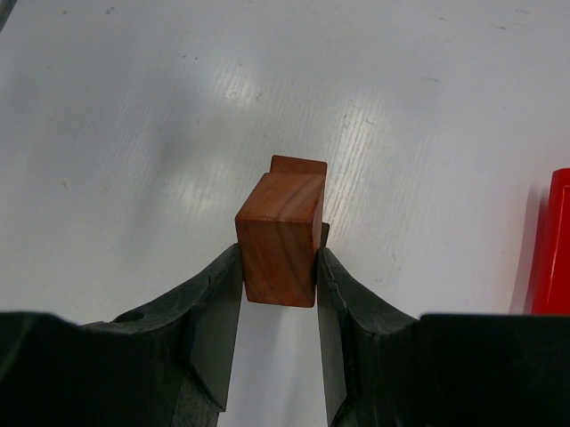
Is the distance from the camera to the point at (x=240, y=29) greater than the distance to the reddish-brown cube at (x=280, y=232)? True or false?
true
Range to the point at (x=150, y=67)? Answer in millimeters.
around 306 millimeters
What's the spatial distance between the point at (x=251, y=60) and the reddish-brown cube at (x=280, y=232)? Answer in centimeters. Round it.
around 23 centimeters
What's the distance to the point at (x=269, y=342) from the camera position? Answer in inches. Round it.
around 10 inches
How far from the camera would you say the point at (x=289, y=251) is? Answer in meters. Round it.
around 0.13 meters
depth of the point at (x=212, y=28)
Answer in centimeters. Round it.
around 31 centimeters
